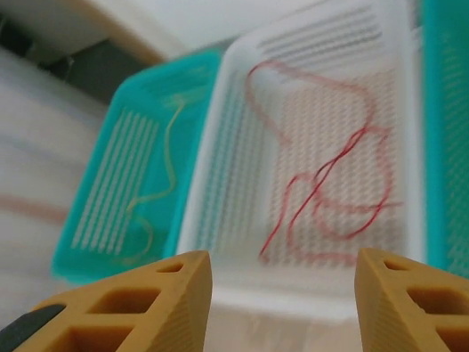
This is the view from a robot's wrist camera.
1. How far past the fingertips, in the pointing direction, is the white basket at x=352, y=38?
0.402 metres
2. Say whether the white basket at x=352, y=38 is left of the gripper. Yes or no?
no
